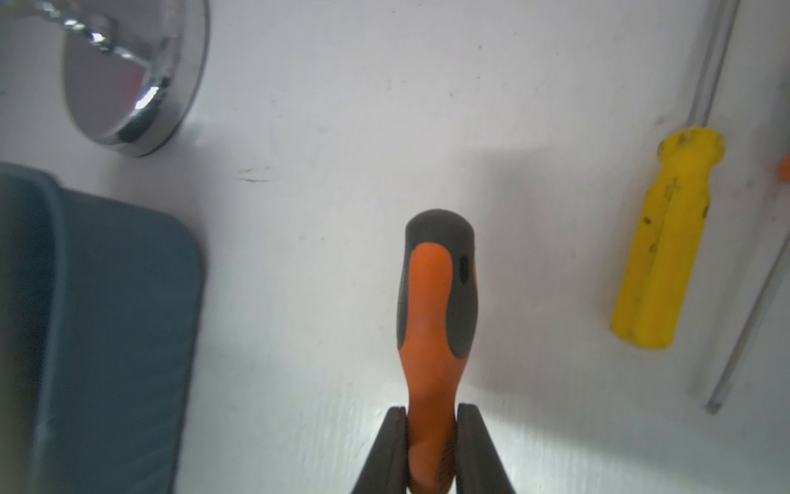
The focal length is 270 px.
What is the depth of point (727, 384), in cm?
9.3
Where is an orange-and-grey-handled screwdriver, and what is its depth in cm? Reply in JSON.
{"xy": [437, 299], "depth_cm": 7.2}
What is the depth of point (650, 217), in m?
0.096
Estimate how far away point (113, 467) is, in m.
0.149
